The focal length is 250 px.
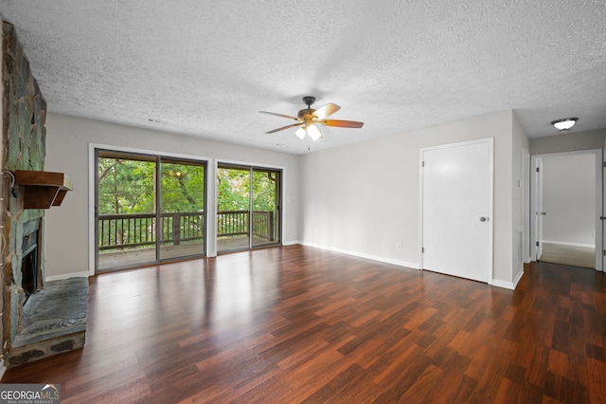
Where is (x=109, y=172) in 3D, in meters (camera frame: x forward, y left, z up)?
(4.21, 3.29, 0.51)

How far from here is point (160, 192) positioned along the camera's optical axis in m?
4.64

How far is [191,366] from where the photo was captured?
180 cm

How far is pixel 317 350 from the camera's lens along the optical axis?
78.7 inches

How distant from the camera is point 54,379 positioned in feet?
5.47

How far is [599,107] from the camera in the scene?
317 cm

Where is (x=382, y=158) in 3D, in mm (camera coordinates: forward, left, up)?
(4867, -1550, 844)

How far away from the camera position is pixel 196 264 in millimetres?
4621

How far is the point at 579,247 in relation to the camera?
618cm

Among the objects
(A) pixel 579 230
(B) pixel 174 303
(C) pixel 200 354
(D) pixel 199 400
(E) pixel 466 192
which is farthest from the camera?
(A) pixel 579 230

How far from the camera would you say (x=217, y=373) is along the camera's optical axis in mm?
1733

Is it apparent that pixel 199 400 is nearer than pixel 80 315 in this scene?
Yes

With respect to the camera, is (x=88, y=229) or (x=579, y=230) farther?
(x=579, y=230)

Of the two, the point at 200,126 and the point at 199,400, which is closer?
the point at 199,400

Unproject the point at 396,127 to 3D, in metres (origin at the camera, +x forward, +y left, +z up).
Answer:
(4.20, -1.58, 1.26)

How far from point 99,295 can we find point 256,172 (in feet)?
12.4

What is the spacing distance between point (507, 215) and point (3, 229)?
5.17 m

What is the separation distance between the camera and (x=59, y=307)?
2389 millimetres

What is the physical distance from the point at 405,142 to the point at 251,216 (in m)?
3.68

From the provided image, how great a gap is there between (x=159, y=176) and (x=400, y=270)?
15.2 ft

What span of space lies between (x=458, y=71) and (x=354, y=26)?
126cm

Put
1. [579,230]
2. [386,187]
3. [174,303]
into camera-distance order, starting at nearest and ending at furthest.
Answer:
[174,303], [386,187], [579,230]

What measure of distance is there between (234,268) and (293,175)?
315cm
